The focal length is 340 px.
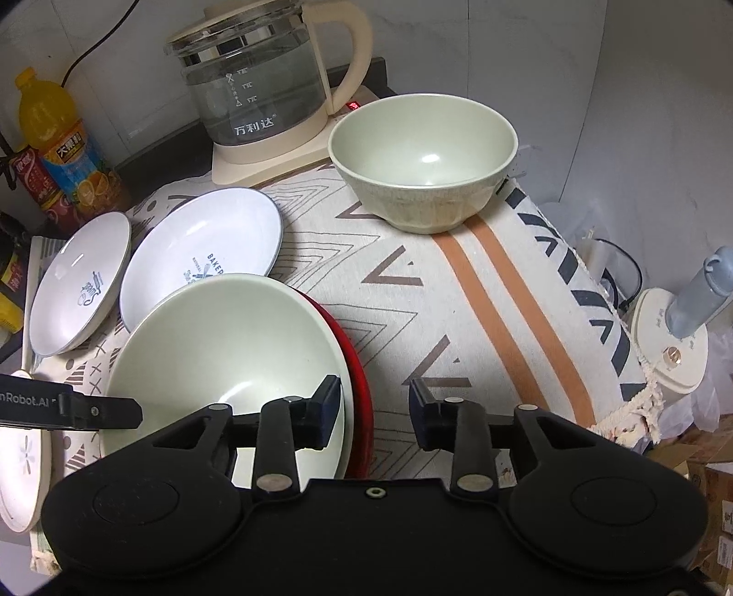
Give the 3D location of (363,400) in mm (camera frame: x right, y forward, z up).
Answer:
(-4, 123, -38)

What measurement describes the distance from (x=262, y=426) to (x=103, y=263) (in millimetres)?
398

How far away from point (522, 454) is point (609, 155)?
91.0 cm

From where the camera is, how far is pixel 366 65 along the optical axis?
30.7 centimetres

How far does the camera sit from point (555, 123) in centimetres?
66.2

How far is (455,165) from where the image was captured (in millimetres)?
297

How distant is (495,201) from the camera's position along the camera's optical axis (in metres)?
0.28

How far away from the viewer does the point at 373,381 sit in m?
0.22

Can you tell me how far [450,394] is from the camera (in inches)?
8.13

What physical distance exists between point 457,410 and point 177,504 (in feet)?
0.25

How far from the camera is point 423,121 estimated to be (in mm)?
287

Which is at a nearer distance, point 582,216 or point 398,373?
point 398,373

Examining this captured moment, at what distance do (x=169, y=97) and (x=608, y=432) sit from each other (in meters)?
0.61

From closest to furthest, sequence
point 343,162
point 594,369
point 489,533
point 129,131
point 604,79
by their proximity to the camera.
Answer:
point 489,533, point 594,369, point 343,162, point 129,131, point 604,79

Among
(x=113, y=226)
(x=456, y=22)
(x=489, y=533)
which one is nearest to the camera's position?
(x=489, y=533)

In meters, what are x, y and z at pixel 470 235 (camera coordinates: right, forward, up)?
(0.077, 0.265, 0.052)

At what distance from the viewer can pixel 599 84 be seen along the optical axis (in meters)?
0.56

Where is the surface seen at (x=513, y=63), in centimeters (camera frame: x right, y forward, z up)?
(26.7, 49.6, 45.4)

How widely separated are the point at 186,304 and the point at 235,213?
0.17m

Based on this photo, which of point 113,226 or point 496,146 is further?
point 113,226

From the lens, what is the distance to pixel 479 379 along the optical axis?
20.9 centimetres

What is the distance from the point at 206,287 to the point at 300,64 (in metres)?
0.25
